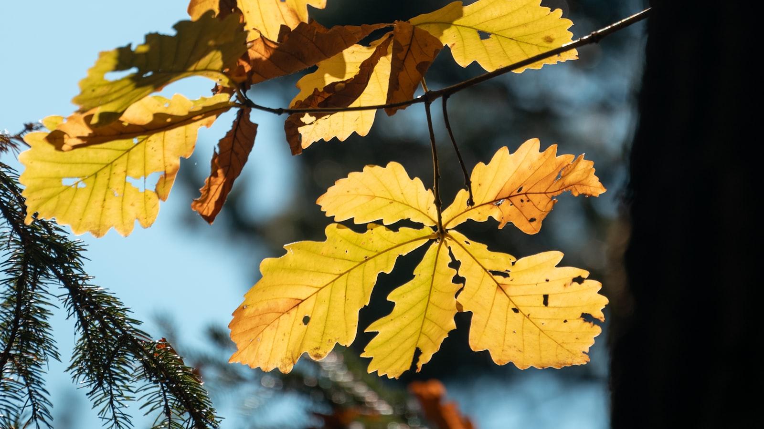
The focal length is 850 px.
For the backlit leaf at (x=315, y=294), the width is 7.4 cm.
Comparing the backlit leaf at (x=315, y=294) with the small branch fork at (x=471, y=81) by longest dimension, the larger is the small branch fork.
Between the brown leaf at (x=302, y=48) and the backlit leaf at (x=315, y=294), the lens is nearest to the brown leaf.
